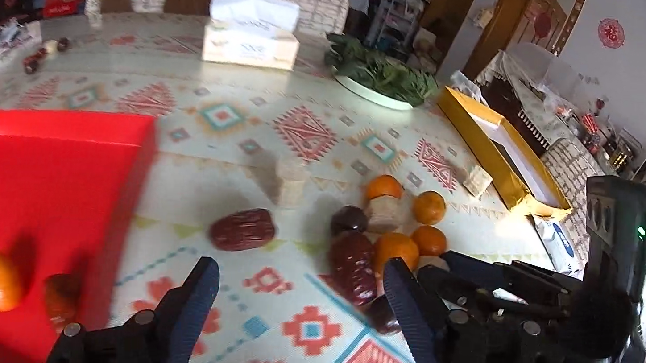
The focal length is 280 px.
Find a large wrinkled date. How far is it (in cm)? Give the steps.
Location: (244, 230)
Opposite edges: (209, 237), (273, 224)
Size in pixels = sqrt((273 - 209)**2 + (237 - 224)**2) = 65 px
Real size ~ 4.2 cm
Depth = focal length * real size / size in pixels = 280 * 4.2 / 65 = 18.1 cm
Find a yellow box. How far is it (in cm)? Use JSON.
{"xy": [459, 107], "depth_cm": 44.9}
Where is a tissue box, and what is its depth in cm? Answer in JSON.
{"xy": [236, 43], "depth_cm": 34.4}
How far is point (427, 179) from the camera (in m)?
0.307
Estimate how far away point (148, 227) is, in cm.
17.0
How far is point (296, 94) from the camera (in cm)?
35.5
